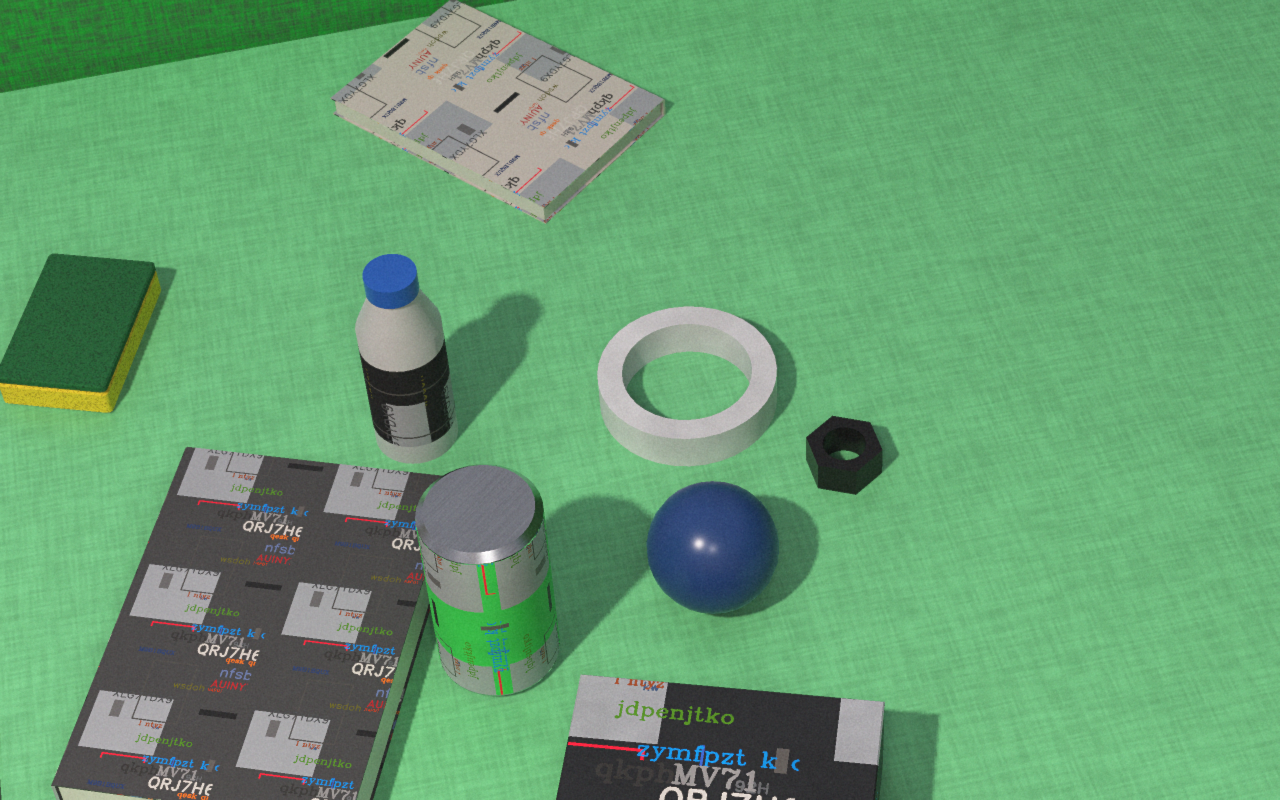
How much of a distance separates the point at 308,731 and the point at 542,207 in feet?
1.373

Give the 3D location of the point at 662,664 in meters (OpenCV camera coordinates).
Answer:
(0.012, 0.143, 1.412)

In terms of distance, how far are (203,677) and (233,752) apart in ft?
0.173

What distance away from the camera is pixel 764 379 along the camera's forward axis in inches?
59.63

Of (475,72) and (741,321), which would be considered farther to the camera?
(475,72)

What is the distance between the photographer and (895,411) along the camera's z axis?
1525 mm

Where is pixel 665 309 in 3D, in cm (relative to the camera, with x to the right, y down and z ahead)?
(1.5, -5.4, 155.6)

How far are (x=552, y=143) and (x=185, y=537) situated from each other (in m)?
0.383

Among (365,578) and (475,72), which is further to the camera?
(475,72)

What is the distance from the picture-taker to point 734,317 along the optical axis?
5.082 feet

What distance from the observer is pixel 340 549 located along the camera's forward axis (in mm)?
1438

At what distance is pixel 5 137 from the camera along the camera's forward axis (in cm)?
172.5

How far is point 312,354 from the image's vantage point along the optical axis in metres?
1.579

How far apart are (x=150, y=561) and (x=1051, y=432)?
0.517m

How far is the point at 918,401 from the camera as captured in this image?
5.017ft

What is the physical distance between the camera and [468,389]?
1.554m

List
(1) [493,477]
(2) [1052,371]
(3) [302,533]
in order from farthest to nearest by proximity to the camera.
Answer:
(2) [1052,371] > (3) [302,533] > (1) [493,477]
